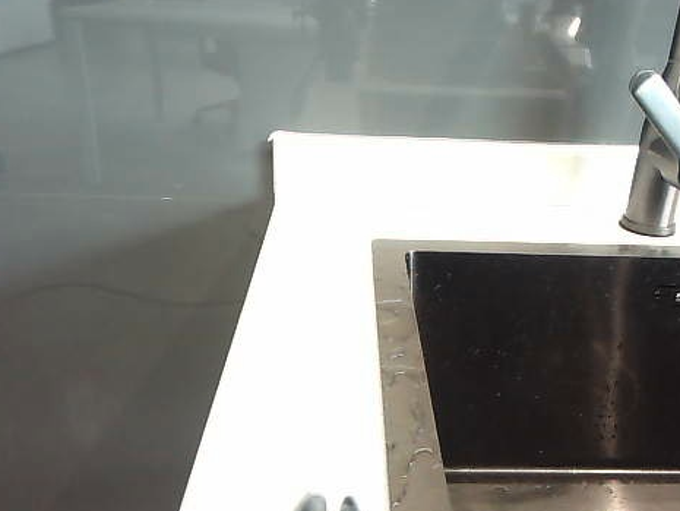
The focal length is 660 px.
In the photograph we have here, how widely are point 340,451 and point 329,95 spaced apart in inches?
15.69

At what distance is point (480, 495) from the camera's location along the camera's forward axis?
54.2cm

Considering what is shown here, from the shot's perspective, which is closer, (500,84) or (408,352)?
(408,352)

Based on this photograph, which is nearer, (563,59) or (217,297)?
(563,59)

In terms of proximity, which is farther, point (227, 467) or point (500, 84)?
point (500, 84)

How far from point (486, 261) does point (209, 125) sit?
0.938ft

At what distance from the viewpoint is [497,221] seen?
1.881 feet

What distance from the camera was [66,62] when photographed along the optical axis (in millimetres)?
590

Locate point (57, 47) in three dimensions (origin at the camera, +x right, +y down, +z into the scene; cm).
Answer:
(-23.7, -17.6, 58.6)

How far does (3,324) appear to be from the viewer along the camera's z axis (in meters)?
0.685

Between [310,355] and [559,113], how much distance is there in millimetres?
393

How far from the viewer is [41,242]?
0.652m

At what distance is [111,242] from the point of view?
652mm

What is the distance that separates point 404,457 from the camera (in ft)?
0.897

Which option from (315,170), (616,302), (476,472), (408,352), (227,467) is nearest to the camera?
(227,467)

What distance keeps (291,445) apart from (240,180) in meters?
0.382

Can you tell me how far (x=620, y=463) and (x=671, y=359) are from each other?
0.106 metres

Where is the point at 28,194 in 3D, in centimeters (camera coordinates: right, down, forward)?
(-28.2, -5.6, 63.4)

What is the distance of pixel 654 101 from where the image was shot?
469mm

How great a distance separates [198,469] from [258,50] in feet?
1.351

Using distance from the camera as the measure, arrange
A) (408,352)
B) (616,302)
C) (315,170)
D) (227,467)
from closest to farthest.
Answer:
(227,467) < (408,352) < (616,302) < (315,170)

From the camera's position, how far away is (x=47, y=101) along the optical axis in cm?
60.3

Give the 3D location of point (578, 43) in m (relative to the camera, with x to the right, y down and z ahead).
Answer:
(0.218, -0.194, 0.594)
